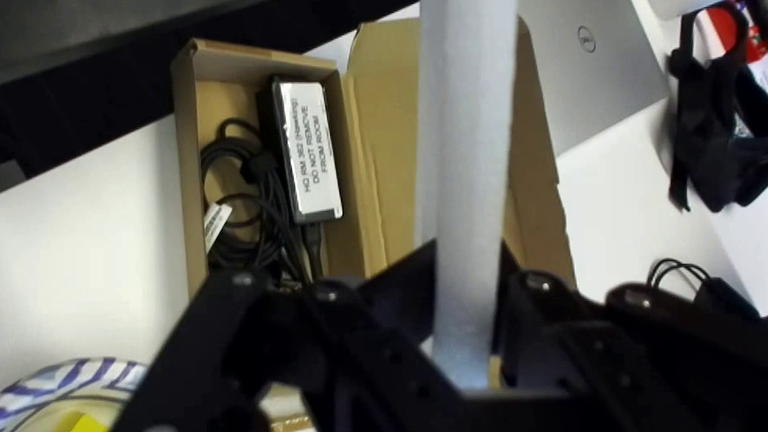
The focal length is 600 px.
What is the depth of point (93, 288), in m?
0.37
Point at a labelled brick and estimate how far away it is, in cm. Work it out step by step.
Location: (308, 149)
Edges: (296, 82), (319, 222)
Apparent size = √((319 - 296)² + (222 - 82)²) = 142 px
True size ≈ 10.7 cm
Depth = focal length · true size / apparent size = 600 · 10.7 / 142 = 45.2 cm
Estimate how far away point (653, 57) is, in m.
0.92
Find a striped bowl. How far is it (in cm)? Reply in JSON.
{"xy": [31, 393], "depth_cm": 31.0}
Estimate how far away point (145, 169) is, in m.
0.41
